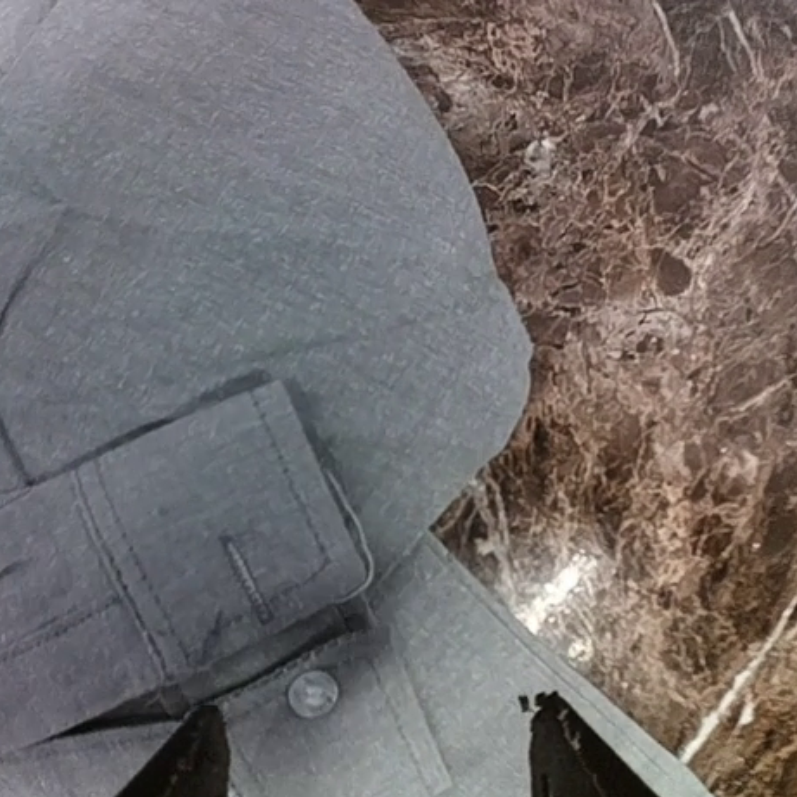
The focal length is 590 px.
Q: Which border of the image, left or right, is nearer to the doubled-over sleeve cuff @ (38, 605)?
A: left
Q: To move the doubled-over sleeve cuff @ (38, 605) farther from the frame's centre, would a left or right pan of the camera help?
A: right
